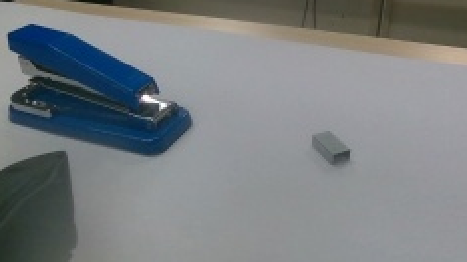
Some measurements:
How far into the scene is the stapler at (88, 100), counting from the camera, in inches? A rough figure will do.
The camera is 11 in from the stapler at (88, 100).

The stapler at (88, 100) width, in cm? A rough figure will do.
It's about 6 cm across.

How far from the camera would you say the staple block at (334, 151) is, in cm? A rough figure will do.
Looks like 26 cm.

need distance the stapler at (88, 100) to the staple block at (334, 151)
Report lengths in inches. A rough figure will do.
Best guess: 7 in.

